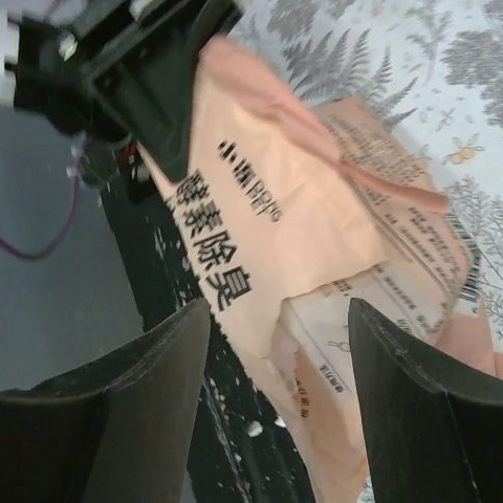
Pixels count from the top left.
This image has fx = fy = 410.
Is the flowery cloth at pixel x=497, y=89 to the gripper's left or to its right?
Right.
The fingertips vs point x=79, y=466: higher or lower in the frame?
Higher.
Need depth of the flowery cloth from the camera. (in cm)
31.3 cm.
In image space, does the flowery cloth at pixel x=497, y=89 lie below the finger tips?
No.
